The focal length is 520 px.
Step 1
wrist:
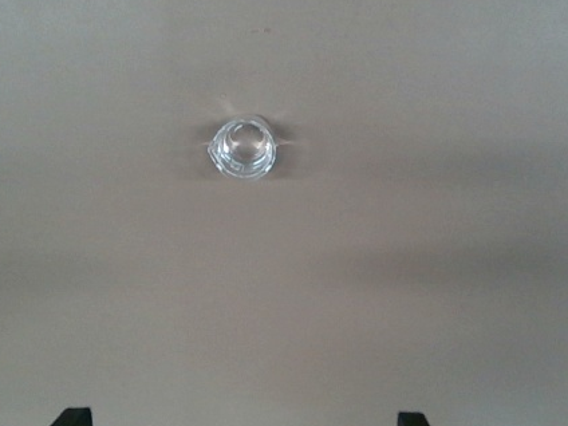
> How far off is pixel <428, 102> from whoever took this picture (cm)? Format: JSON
{"answer_cm": 44.5}
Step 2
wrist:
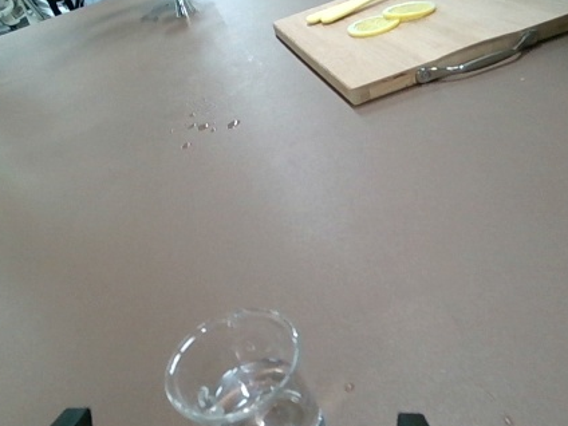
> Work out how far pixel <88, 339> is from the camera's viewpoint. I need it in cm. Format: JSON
{"answer_cm": 29.4}
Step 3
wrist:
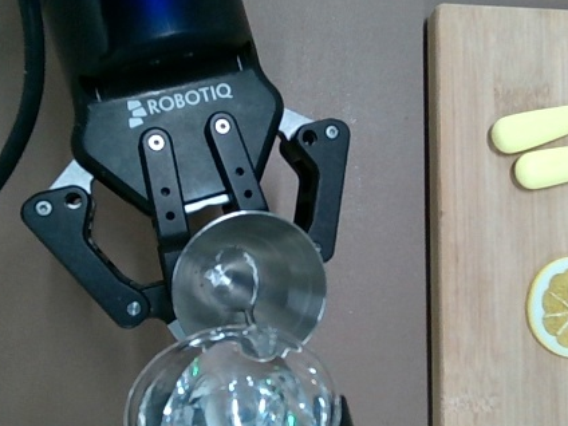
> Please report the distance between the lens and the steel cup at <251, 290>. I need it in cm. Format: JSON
{"answer_cm": 16.1}
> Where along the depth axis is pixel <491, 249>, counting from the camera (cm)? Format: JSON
{"answer_cm": 30.1}
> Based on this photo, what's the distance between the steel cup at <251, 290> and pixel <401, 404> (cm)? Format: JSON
{"answer_cm": 18.8}
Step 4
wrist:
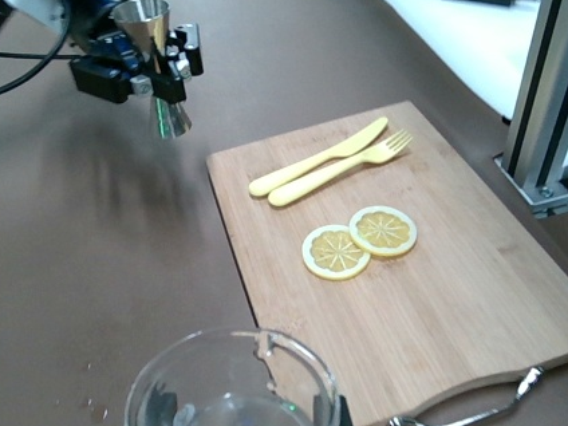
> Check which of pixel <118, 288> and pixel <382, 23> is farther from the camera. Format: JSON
{"answer": "pixel <382, 23>"}
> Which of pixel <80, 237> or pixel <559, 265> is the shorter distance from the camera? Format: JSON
{"answer": "pixel <559, 265>"}
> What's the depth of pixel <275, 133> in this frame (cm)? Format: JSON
{"answer_cm": 59.6}
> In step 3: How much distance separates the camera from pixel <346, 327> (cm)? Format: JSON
{"answer_cm": 30.6}
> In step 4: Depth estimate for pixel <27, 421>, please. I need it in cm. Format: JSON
{"answer_cm": 37.6}
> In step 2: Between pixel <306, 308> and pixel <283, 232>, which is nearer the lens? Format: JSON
{"answer": "pixel <306, 308>"}
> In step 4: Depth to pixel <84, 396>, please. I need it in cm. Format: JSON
{"answer_cm": 38.5}
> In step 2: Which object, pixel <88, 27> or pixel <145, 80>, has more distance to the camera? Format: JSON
{"answer": "pixel <88, 27>"}
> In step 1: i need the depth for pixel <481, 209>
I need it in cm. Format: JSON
{"answer_cm": 47.4}
